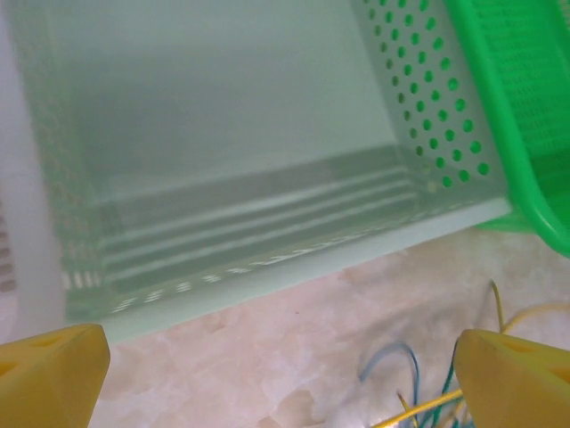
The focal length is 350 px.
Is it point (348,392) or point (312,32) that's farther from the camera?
point (312,32)
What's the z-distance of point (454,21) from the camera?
~20.2 centimetres
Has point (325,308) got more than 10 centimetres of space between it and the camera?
yes
